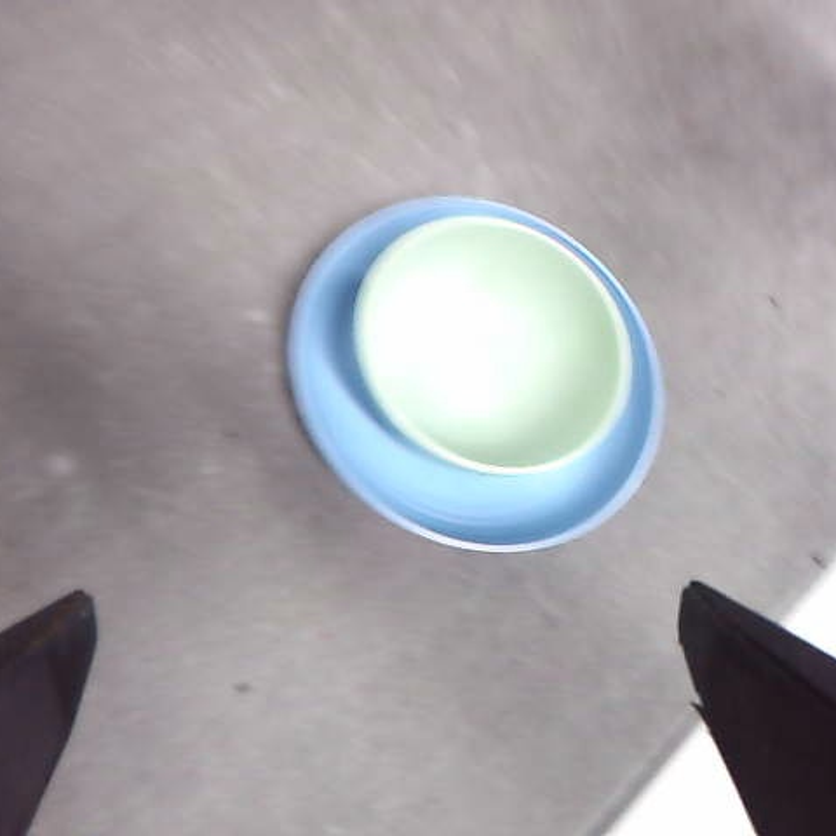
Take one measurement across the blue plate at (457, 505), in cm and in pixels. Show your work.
Real span ≈ 20.4 cm
Edges: (337, 238), (612, 513)
Span in pixels = √((612 − 337)² + (513 − 238)²) = 389 px
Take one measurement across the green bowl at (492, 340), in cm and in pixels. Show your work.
Real span ≈ 14.5 cm
Edges: (365, 275), (617, 415)
Span in pixels = √((617 − 365)² + (415 − 275)²) = 288 px
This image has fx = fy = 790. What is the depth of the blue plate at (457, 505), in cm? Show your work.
Depth = focal length × real span ÷ span in pixels = 790 × 20.4 ÷ 389 = 41.4 cm
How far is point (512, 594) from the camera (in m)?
0.405
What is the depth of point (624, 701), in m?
0.397
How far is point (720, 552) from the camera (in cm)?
43.6
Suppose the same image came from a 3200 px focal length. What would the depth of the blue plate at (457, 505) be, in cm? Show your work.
Depth = focal length × real span ÷ span in pixels = 3200 × 20.4 ÷ 389 = 167.8 cm
